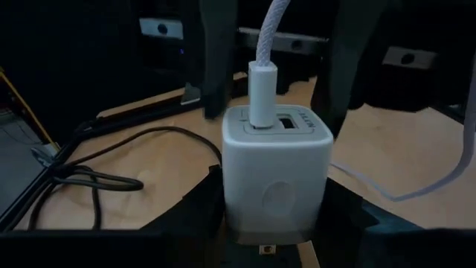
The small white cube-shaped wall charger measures 1.2 inches across.
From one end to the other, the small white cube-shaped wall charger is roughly 1.9 inches.
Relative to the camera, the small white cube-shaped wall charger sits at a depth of 2.7 inches.
